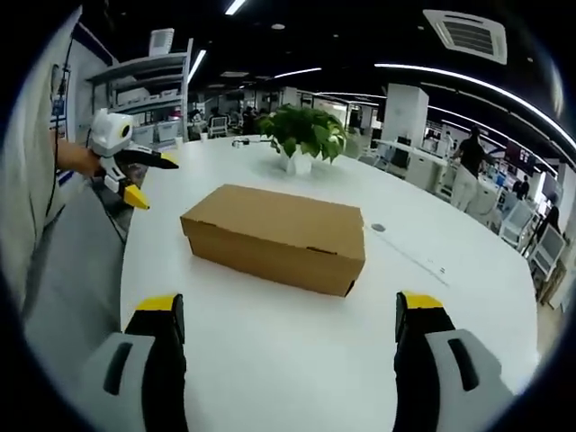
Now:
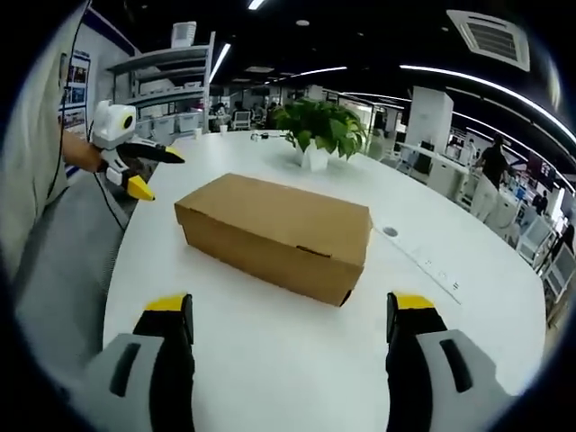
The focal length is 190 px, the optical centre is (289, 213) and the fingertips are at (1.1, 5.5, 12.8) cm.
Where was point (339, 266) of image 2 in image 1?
[343, 262]
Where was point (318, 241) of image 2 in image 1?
[322, 241]
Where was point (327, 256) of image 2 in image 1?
[333, 253]
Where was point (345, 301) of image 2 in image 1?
[349, 292]
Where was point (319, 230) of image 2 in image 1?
[321, 232]
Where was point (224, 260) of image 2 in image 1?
[231, 266]
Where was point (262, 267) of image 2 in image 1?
[268, 269]
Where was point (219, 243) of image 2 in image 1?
[226, 251]
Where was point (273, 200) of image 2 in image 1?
[273, 207]
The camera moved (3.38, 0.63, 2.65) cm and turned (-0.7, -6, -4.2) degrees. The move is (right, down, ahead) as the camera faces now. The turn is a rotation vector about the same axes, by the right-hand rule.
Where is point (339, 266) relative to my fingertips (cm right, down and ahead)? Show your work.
In image 1: (343, 262)
Lens distortion: small
Without the rotation = (343, 262) rotated by (0.7, 6, 4.2) degrees = (361, 266)
Disparity in x = 361 − 339 = 22 px
Pixels from centre = 361 − 289 = 72 px
Depth = (focal length × move right − pixels from centre × move ahead) / disparity = (190 × 3.38 − 72 × 2.65) / 22 = (642.2 − 190.8) / 22 = 451.4 / 22 = 20.5 cm
Right of the camera ≈ 5.7 cm
Down from the camera ≈ 6.1 cm
From the fingertips = (right, down, depth) − fingertips = (5.7, 6.1, 20.5) − (1.1, 5.5, 12.8) = (4.6, 0.6, 7.7) cm
Between the fingers? no
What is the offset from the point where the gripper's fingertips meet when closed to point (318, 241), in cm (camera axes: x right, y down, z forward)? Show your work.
In image 1: (322, 241)
Lens distortion: small
Without the rotation = (322, 241) rotated by (0.7, 6, 4.2) degrees = (341, 242)
Disparity in x = 341 − 318 = 23 px
Pixels from centre = 341 − 289 = 52 px
Depth = (focal length × move right − pixels from centre × move ahead) / disparity = (190 × 3.38 − 52 × 2.65) / 23 = (642.2 − 137.8) / 23 = 504.4 / 23 = 21.9 cm
Right of the camera = (x − centre x) × depth / focal length = (318 − 289) × 21.9 / 190 = 3.3 cm
Down from the camera = (y − centre y) × depth / focal length = (241 − 213) × 21.9 / 190 = 3.2 cm
From the fingertips = (right, down, depth) − fingertips = (3.3, 3.2, 21.9) − (1.1, 5.5, 12.8) = (2.2, -2.3, 9.1) cm
Between the fingers? no
